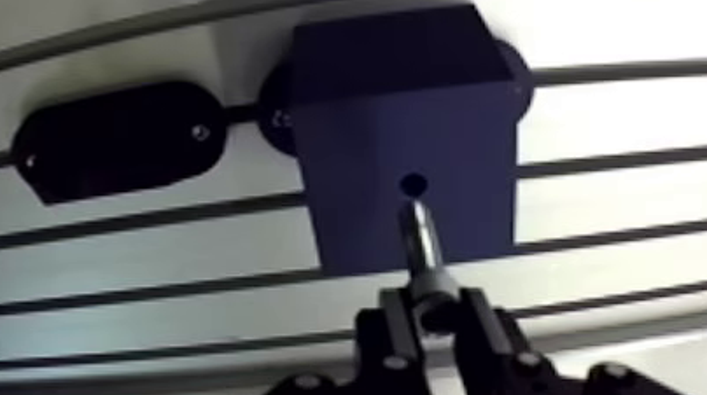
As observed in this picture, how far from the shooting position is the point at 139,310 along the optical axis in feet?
1.185

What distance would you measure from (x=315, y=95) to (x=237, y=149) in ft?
0.315

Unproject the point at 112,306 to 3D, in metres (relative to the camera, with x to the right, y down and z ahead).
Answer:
(-0.136, 0.061, 0.359)

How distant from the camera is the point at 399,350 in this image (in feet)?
0.467

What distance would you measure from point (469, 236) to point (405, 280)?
0.113 m

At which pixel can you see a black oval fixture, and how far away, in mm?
(116,140), 280 mm

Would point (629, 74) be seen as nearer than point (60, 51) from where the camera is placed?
No

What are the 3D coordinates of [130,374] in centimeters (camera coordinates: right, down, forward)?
(-14.0, 11.1, 39.6)

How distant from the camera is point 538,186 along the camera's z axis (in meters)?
0.322

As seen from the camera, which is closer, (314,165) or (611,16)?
(314,165)

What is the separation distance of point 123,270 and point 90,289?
0.027m

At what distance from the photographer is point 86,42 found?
270 millimetres

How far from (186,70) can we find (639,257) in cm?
25.9

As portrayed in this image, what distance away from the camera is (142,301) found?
35.8cm

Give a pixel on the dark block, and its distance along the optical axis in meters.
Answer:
(368, 98), 0.212 meters

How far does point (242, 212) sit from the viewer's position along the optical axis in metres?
0.325

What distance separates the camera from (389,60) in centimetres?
23.1

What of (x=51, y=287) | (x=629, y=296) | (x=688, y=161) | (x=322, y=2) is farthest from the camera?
(x=629, y=296)

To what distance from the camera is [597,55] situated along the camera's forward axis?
279mm
